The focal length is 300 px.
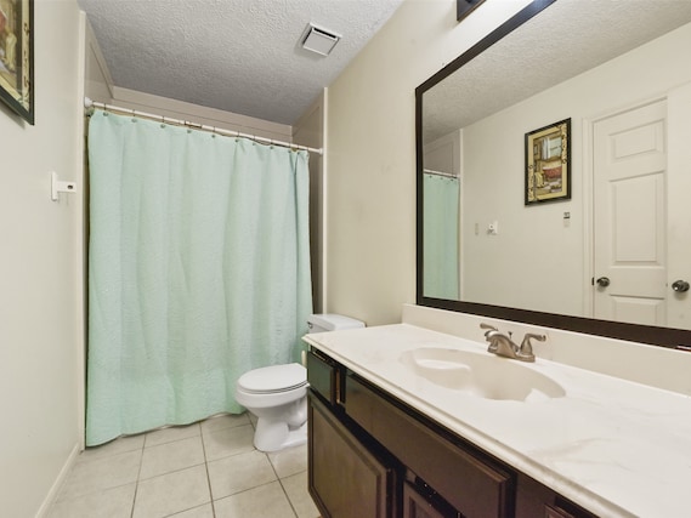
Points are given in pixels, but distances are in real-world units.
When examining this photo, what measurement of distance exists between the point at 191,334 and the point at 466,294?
5.44 feet

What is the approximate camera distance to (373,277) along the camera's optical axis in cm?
177

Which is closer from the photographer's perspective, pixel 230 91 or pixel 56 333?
pixel 56 333

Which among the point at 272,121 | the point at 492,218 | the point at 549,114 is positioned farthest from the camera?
the point at 272,121

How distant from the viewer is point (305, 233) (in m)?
2.26

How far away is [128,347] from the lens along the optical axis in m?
1.78

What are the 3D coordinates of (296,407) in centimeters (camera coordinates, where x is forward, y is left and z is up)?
(179, 29, -88)

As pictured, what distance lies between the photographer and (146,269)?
1813mm

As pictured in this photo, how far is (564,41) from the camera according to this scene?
0.90 m

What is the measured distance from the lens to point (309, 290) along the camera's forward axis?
2257 mm

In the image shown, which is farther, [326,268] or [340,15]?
[326,268]

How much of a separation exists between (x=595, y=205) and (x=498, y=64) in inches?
24.9

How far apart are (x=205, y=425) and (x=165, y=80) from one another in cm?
242

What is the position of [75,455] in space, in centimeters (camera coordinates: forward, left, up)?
(158, 140, -102)

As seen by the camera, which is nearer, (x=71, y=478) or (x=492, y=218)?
(x=492, y=218)

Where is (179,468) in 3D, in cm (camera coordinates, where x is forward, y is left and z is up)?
(153, 84, -106)

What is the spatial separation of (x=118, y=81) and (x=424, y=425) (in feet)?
9.69

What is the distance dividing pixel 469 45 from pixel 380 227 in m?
0.89

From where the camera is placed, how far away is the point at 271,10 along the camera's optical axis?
5.15 feet

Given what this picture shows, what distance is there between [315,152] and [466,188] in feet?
4.75

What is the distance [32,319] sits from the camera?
1.11 metres

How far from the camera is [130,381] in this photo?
1.79 m

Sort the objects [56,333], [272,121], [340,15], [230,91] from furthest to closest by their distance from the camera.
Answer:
[272,121] > [230,91] > [340,15] > [56,333]
